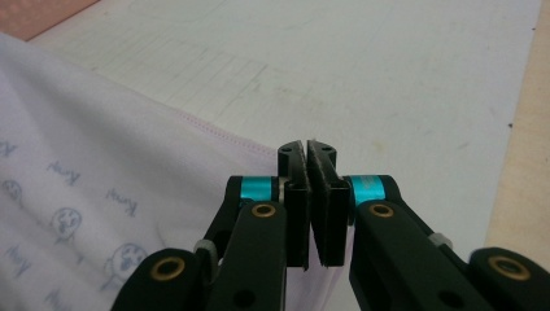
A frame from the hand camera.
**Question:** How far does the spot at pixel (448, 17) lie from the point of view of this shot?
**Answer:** 10.8 in

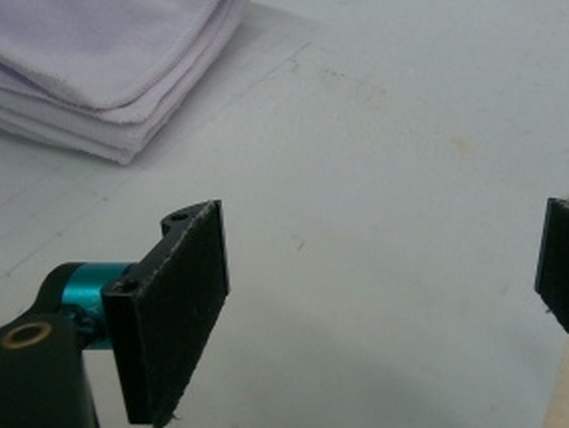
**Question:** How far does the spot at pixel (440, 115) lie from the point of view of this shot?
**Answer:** 8.9 in

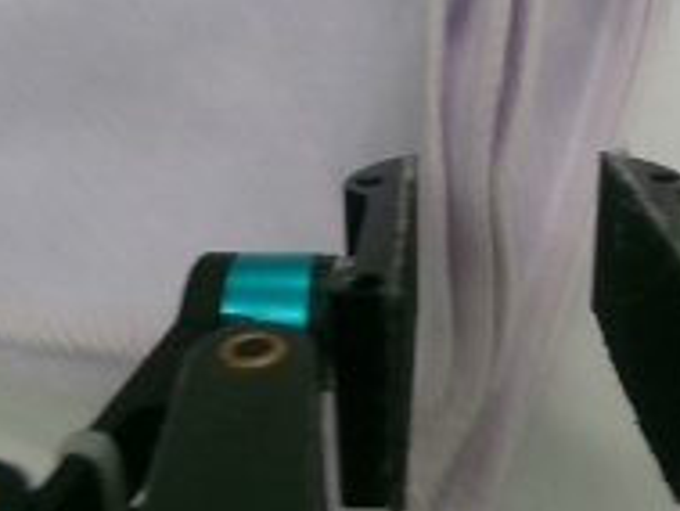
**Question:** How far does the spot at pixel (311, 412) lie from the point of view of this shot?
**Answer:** 2.5 in

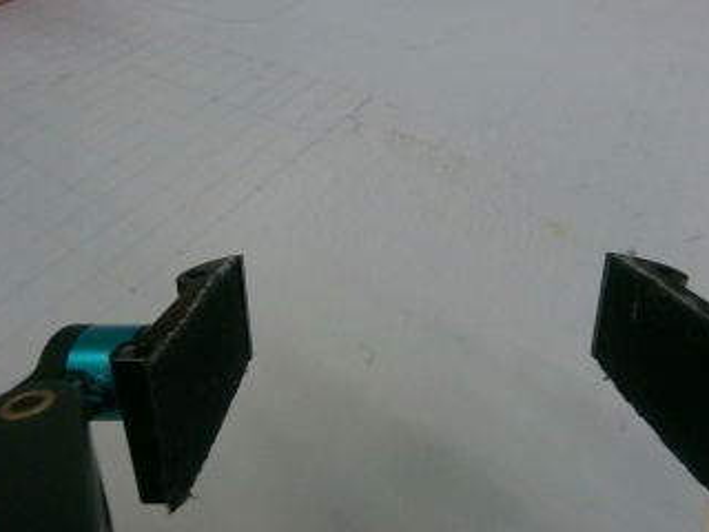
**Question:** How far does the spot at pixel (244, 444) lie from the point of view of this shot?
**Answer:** 5.8 in

